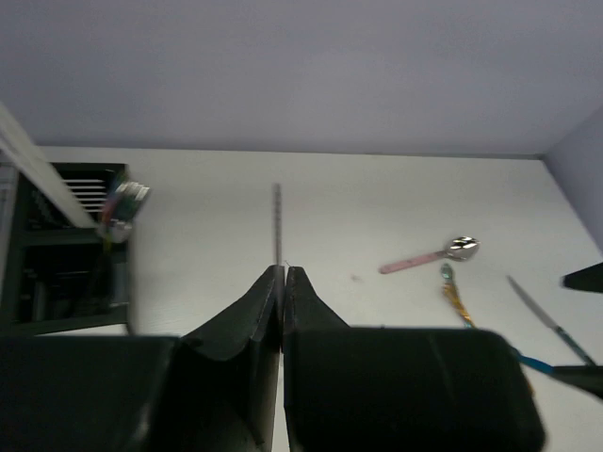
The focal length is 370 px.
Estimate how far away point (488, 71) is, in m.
0.62
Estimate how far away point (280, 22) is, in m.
0.46
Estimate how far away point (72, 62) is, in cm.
44.6
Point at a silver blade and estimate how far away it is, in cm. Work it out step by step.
Location: (526, 298)
Edges: (508, 279), (554, 328)
Size in pixels = √((554 - 508)² + (328 - 279)²) = 67 px
True size ≈ 11.4 cm
Depth = focal length × true size / size in pixels = 370 × 11.4 / 67 = 63.0 cm
